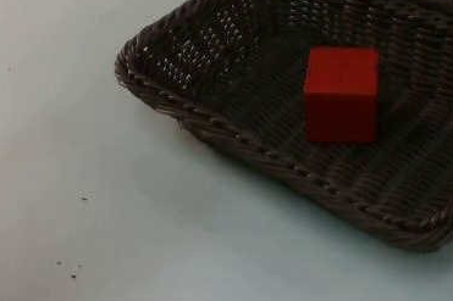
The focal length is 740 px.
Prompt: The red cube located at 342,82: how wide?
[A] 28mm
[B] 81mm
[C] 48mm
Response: C

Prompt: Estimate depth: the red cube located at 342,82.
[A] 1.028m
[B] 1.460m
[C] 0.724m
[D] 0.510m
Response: D

